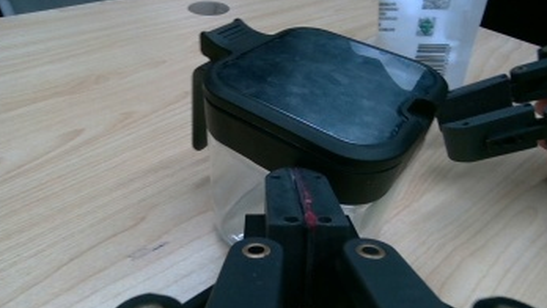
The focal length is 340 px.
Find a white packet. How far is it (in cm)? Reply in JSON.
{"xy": [429, 16], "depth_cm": 24.1}
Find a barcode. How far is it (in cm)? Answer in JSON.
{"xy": [431, 52], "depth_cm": 25.2}
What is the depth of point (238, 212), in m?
0.150
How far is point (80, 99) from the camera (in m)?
0.255
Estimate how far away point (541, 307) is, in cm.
15.7
